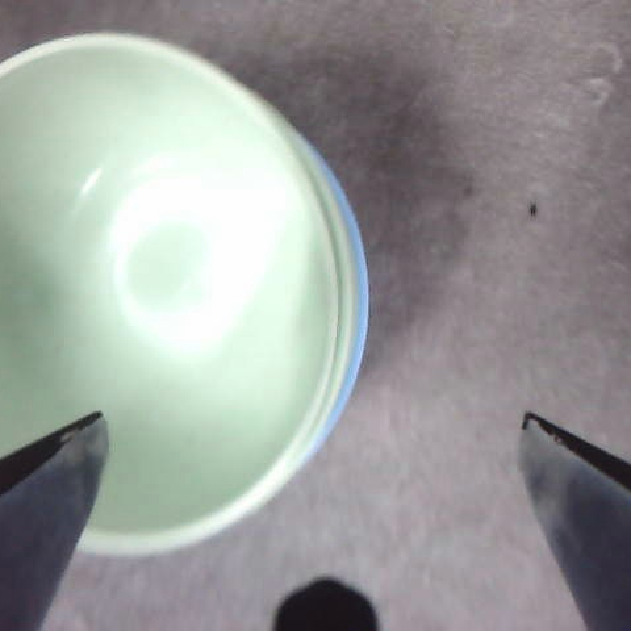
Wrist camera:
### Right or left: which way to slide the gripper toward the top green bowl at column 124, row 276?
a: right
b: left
b: left

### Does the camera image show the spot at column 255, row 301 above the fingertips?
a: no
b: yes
b: yes

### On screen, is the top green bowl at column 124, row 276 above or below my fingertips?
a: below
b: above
b: above

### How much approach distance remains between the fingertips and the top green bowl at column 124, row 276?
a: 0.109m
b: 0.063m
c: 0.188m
a: 0.109m

